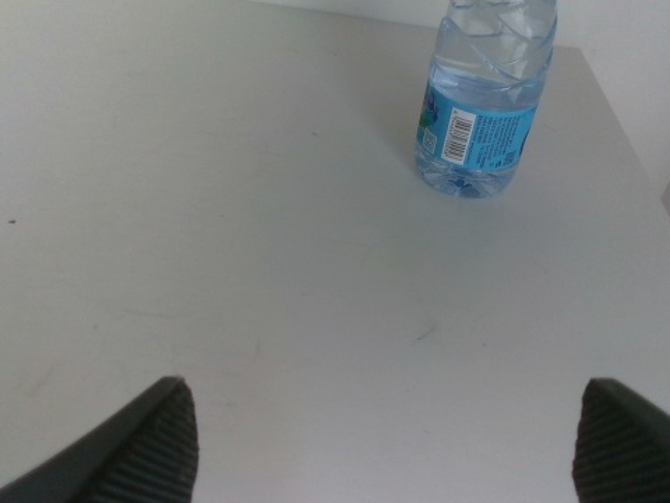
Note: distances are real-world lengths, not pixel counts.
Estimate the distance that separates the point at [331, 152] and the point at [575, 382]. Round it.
The direct distance between the point at [331, 152] and the point at [575, 382] works out to 0.21 m.
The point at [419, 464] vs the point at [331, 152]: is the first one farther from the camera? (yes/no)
no
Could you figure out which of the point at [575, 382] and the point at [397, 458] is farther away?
Depth comparison of the point at [575, 382] and the point at [397, 458]: the farther is the point at [575, 382].
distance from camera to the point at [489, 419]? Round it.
From the lens, the point at [489, 419] is about 0.27 m away.
